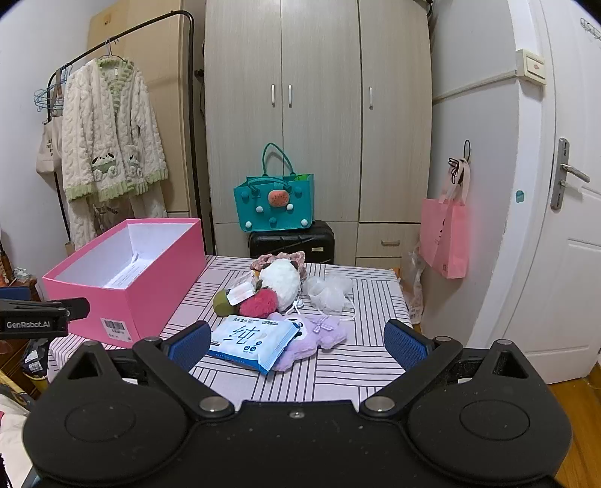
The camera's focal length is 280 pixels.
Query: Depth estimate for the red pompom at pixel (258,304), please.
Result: Around 39.9cm.
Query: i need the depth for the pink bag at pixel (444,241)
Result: Around 93.5cm.
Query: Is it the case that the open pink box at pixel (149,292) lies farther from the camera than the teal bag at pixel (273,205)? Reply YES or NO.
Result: NO
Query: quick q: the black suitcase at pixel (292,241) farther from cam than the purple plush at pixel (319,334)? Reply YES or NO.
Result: YES
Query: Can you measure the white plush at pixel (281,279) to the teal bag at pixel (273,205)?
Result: About 68.0cm.
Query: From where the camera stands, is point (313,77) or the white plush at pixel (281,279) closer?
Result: Going with the white plush at pixel (281,279).
